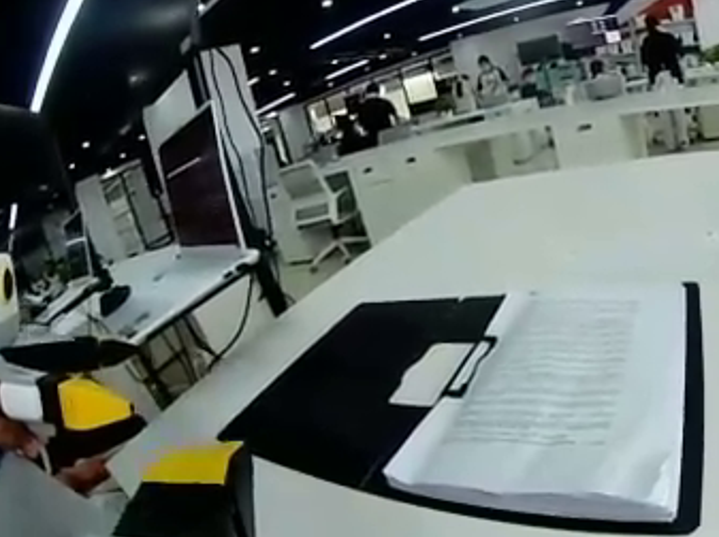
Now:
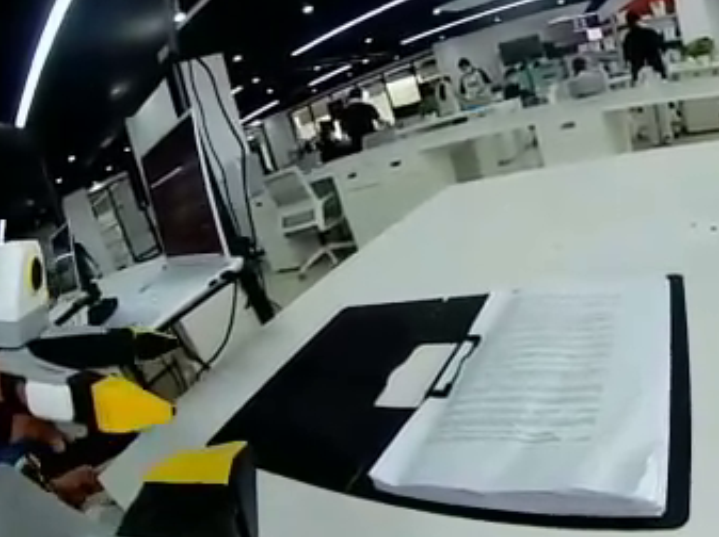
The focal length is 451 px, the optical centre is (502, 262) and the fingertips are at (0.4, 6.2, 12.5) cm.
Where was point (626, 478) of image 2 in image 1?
[640, 483]
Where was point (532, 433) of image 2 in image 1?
[547, 436]
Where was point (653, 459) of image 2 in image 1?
[667, 465]
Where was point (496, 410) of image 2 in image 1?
[511, 412]
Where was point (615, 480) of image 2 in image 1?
[630, 485]
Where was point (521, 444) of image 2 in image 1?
[537, 446]
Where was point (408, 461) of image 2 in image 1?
[423, 460]
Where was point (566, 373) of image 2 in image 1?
[582, 378]
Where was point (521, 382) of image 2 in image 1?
[537, 385]
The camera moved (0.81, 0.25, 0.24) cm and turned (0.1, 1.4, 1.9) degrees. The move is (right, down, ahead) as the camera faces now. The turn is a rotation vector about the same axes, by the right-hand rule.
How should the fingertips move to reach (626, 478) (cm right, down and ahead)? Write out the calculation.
Match in image 1: (640, 483)
Lens distortion: too large to triangulate
Estimated depth ≈ 24.8 cm
Right of the camera ≈ 7.6 cm
Down from the camera ≈ 13.4 cm
Offset = (right, down, depth) - fingertips = (7.6, 13.4, 24.8) - (0.4, 6.2, 12.5) = (7.2, 7.2, 12.3) cm
Is that point where the fingertips would close? no
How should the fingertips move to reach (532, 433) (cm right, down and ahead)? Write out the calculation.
Match in image 1: (547, 436)
Lens distortion: too large to triangulate
Estimated depth ≈ 31.4 cm
Right of the camera ≈ 2.2 cm
Down from the camera ≈ 12.6 cm
Offset = (right, down, depth) - fingertips = (2.2, 12.6, 31.4) - (0.4, 6.2, 12.5) = (1.8, 6.4, 18.9) cm
Is that point where the fingertips would close? no
